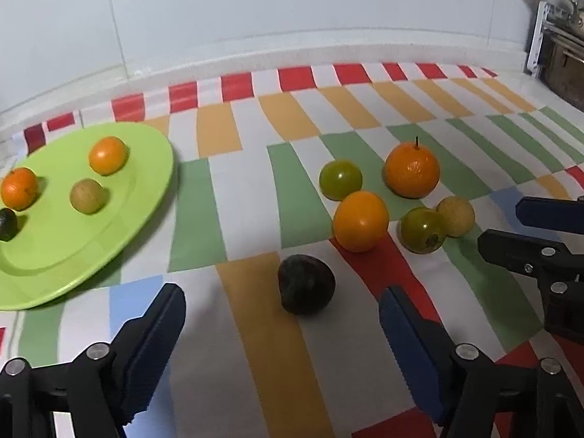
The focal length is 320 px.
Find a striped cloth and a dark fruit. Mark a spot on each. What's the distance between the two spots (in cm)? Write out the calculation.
Striped cloth: at (276, 392), depth ~ 12.6 cm
Dark fruit: at (305, 284), depth ~ 14.5 cm
Difference in the image plane ~ 5.0 cm
Depth difference = 14.5 - 12.6 = 1.9 cm
Total distance = sqrt(difference in the image plane**2 + depth difference**2) = sqrt(5.0**2 + 1.9**2) = 5.3 cm
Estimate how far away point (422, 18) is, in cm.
38.6
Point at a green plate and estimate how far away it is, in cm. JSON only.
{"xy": [44, 268], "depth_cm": 17.4}
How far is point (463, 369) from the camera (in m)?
0.063
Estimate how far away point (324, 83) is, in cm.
37.3
